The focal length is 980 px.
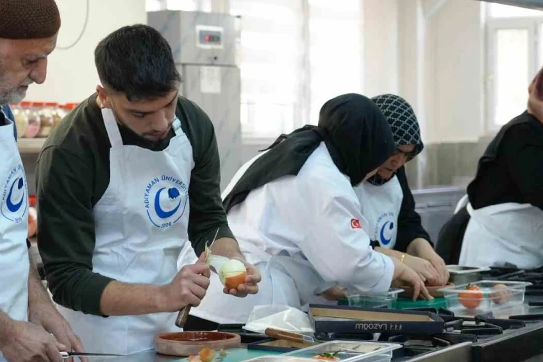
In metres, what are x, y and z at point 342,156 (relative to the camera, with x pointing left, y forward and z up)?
(-0.22, 3.06, 0.08)

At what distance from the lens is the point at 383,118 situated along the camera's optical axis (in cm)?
309

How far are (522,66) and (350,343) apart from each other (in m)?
7.11

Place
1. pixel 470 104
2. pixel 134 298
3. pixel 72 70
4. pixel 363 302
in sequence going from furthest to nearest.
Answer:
1. pixel 470 104
2. pixel 72 70
3. pixel 363 302
4. pixel 134 298

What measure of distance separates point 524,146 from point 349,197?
1318 mm

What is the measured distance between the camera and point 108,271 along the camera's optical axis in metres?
2.51

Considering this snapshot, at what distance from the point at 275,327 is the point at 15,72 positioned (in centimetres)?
87

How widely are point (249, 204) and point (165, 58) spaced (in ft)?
2.75

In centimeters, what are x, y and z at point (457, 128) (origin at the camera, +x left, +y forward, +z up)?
(-172, 918, 49)

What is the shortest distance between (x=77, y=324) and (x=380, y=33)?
271 inches

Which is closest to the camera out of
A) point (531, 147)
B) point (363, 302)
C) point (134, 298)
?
point (134, 298)

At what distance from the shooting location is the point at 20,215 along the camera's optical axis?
2177 millimetres

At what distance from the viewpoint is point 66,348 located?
2.19 metres

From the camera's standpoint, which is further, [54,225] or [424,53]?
[424,53]

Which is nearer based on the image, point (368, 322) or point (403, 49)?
point (368, 322)

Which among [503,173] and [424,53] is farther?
[424,53]

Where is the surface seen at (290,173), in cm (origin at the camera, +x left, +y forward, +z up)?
(-6, 291, 2)

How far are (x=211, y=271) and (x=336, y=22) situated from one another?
6.52 metres

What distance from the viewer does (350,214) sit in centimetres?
287

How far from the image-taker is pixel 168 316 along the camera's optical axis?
2598mm

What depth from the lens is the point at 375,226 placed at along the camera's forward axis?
11.6ft

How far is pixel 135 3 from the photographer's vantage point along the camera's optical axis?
546 centimetres

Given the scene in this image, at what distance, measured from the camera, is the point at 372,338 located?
7.63 feet
